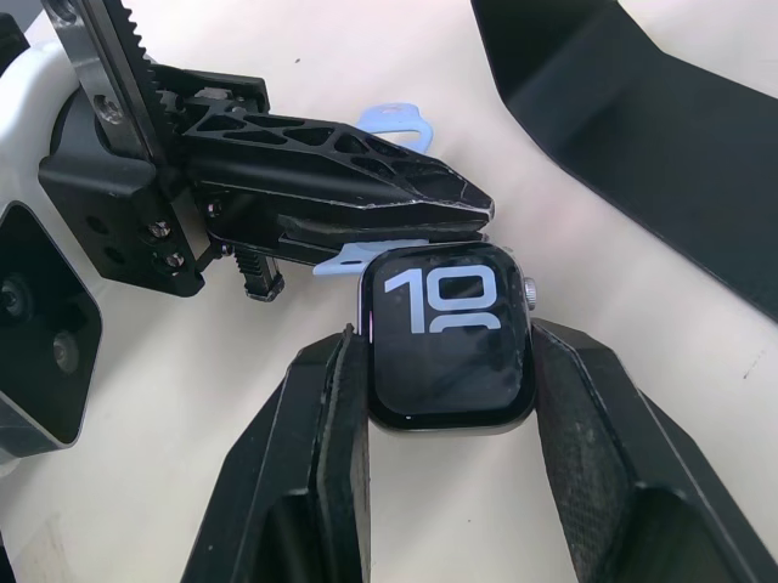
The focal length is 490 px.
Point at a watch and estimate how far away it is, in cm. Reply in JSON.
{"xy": [450, 335], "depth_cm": 9.7}
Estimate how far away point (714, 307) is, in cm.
13.3
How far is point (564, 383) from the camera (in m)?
0.077
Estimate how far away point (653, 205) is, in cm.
14.8
